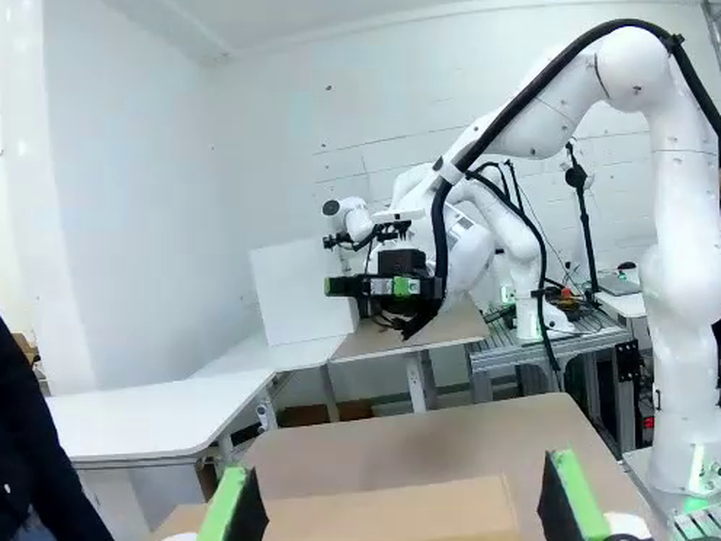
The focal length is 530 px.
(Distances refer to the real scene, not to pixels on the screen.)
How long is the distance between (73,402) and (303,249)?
3.677 ft

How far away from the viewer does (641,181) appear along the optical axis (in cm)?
302.2

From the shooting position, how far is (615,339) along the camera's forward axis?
1707mm

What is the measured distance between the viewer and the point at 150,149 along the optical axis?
237.8 cm

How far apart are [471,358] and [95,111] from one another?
178.5cm

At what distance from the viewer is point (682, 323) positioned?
2.204ft

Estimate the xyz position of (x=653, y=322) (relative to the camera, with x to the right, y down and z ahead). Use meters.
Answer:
(0.455, 0.074, 0.731)

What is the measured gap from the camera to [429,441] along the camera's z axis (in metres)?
0.809

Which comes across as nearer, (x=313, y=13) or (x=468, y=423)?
(x=468, y=423)

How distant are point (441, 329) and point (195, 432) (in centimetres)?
114.8

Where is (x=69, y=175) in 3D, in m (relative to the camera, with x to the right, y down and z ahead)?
(-1.069, -0.367, 1.723)

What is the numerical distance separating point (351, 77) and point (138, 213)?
1.654m

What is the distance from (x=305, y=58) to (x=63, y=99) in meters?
1.796

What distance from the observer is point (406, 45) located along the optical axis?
3120 mm

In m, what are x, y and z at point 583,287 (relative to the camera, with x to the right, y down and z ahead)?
(1.029, 0.066, 2.288)

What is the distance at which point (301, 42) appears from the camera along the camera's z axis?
10.421 ft

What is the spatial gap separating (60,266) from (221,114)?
6.285 ft

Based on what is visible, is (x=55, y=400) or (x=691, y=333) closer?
(x=691, y=333)

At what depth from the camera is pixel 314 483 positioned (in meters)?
0.728

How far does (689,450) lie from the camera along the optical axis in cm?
66.7

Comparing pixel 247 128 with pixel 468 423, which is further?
pixel 247 128

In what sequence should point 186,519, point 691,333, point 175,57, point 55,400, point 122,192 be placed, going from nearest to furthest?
point 186,519, point 691,333, point 55,400, point 122,192, point 175,57

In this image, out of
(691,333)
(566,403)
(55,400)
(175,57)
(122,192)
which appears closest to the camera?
(691,333)
